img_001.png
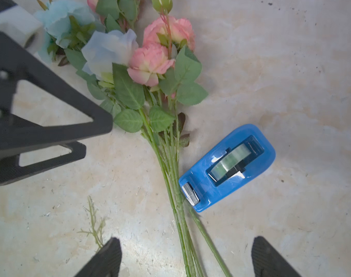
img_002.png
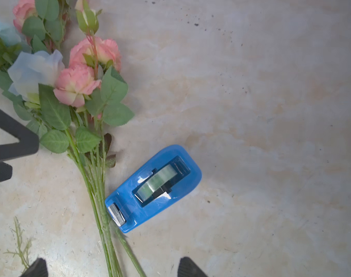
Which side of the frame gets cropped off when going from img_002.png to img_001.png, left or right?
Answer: Right.
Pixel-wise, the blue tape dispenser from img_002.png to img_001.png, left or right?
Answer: Right.
